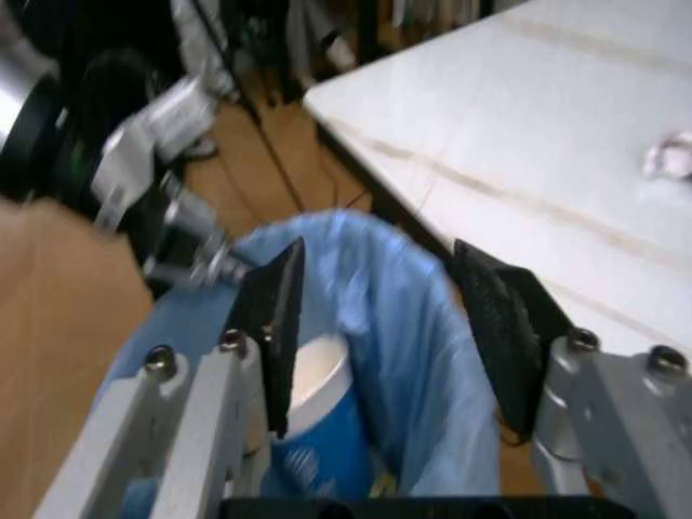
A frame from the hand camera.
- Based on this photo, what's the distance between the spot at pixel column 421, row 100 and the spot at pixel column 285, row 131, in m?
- 1.665 metres.
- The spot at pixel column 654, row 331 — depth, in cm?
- 23.6 centimetres.
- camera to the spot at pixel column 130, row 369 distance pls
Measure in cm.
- 23.1 centimetres.
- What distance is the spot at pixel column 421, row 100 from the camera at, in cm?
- 46.0 centimetres.
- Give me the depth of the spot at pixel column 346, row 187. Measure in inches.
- 65.6 inches.
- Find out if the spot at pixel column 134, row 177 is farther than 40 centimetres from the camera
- No.
